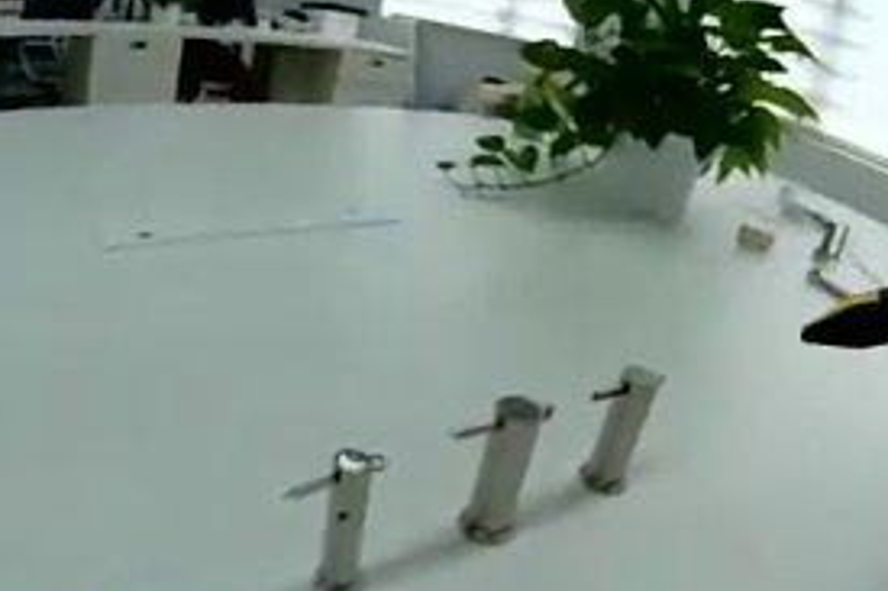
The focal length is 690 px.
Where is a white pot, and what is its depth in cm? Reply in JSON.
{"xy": [637, 179], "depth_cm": 91.3}
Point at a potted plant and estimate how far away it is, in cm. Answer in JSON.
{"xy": [666, 95], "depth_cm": 82.8}
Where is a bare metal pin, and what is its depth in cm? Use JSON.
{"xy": [637, 389], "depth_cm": 32.2}
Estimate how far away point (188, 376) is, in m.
0.349
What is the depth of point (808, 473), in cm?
40.1
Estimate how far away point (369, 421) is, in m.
0.354
